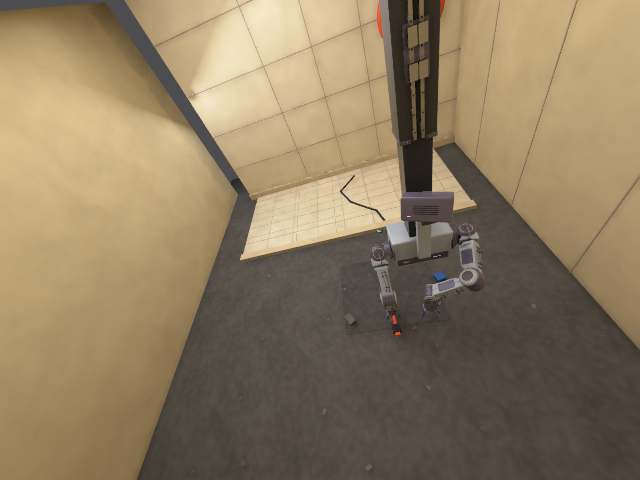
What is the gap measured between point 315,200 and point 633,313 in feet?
8.49

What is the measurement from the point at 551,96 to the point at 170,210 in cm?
305.9

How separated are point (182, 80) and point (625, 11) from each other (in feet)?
10.20

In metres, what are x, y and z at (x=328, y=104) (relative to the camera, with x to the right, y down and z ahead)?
(0.093, -1.478, 2.662)

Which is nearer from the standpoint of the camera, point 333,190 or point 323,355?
point 323,355

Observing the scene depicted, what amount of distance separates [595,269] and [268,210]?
295.4cm

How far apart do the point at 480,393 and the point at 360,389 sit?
0.67 m

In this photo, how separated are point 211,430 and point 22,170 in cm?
198.1

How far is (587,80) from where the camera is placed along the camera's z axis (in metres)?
1.22

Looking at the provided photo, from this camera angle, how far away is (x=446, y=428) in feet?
4.31

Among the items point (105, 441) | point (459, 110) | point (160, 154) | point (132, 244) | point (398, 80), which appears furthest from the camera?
point (459, 110)

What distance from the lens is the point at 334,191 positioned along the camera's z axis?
3.03 m

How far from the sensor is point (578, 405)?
4.001 feet

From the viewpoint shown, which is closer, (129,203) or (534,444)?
(534,444)

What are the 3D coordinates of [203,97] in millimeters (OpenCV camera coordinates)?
(-1237, -1513, 2591)

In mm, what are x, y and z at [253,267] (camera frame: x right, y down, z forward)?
(-710, 293, 2604)

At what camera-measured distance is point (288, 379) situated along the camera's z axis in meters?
1.73

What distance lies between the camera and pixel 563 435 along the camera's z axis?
1.17 metres

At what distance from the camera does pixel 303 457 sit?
141.9cm

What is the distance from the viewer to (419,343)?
1.63 metres

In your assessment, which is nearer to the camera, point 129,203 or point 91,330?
point 91,330

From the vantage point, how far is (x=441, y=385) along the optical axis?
4.730 ft

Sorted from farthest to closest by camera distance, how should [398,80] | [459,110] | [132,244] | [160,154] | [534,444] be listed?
[459,110]
[160,154]
[132,244]
[534,444]
[398,80]
